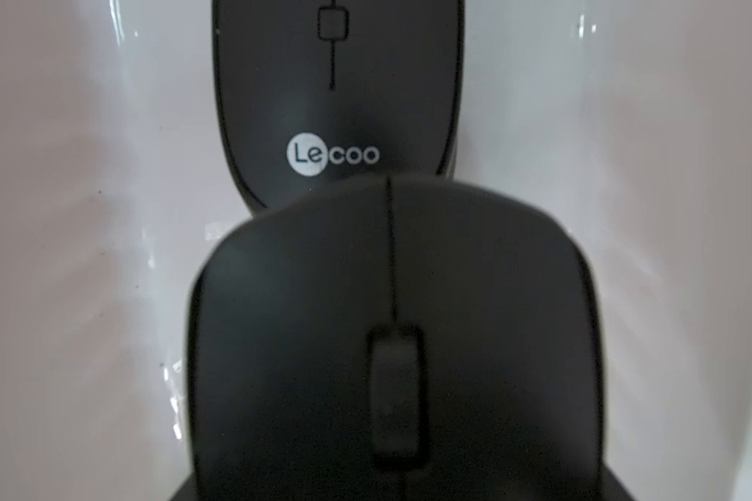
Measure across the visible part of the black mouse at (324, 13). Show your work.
True size ≈ 5.5 cm
Edges: (213, 13), (462, 13)
Size in the image = 462 - 213 = 249 px
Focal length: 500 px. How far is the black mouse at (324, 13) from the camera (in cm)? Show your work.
Depth = focal length × true size / size in the image = 500 × 5.5 / 249 = 11.0 cm
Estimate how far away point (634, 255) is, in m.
0.135
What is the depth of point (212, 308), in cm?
6.1
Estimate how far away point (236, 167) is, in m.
0.117
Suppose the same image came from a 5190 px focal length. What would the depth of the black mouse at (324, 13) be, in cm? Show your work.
Depth = focal length × true size / size in the image = 5190 × 5.5 / 249 = 114.6 cm
